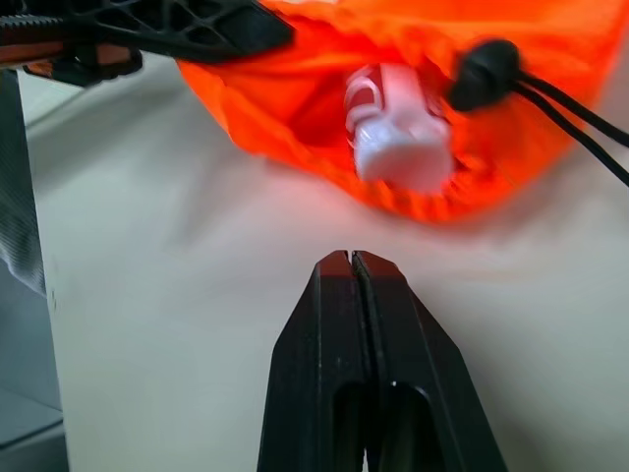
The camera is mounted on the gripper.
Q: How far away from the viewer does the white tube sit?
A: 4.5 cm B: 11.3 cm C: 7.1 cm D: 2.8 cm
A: B
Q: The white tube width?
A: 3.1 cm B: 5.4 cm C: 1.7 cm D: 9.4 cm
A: A
